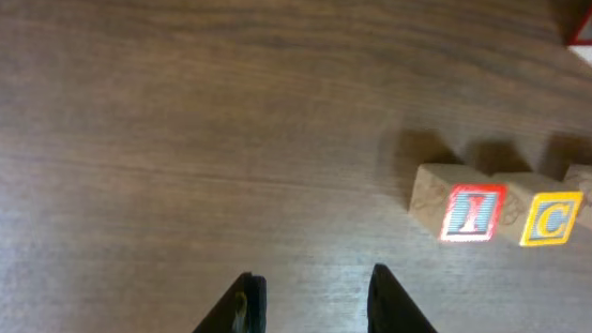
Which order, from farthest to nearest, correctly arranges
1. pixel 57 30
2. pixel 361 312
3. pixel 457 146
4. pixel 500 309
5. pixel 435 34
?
pixel 500 309 → pixel 361 312 → pixel 457 146 → pixel 435 34 → pixel 57 30

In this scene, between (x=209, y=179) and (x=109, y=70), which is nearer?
(x=109, y=70)

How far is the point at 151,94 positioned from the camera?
14.9 cm

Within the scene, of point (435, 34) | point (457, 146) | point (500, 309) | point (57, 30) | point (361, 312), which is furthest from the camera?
point (500, 309)

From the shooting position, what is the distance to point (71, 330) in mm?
177

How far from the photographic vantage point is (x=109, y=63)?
142mm

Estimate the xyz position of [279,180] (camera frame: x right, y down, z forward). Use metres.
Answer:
(-0.008, 0.007, 0.172)

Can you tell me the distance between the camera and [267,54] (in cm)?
15.2

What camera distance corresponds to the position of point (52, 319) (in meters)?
0.173

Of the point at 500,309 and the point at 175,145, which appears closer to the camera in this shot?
the point at 175,145

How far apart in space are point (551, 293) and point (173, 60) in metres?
0.280

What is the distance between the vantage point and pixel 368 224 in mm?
189

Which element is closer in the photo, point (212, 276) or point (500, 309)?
point (212, 276)

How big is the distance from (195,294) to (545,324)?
247 mm

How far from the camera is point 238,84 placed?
0.154 metres

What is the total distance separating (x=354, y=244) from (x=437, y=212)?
0.049 m

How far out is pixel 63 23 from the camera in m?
0.135

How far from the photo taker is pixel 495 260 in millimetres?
216

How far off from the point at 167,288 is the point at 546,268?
0.239m

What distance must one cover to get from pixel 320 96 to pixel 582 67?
147 millimetres

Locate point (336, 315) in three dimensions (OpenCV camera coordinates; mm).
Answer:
(24, 89, 206)

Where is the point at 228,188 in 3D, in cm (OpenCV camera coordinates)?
(-3.2, 1.1, 16.8)

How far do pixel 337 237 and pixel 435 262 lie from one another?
0.067 metres
